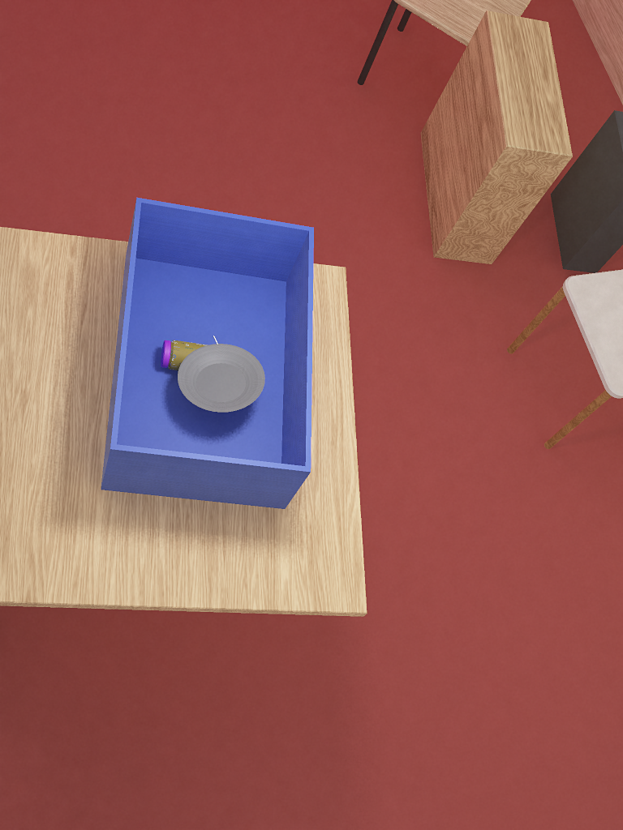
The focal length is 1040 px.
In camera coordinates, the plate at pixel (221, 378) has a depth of 2.3 metres.
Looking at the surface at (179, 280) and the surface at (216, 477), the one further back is the surface at (179, 280).
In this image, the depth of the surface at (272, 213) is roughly 3.8 metres.
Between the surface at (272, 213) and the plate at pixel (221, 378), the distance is 1.6 metres.
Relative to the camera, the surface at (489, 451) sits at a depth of 3.6 metres.
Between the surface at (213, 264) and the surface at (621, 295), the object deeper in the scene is the surface at (621, 295).
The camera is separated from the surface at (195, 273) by 2.5 metres.
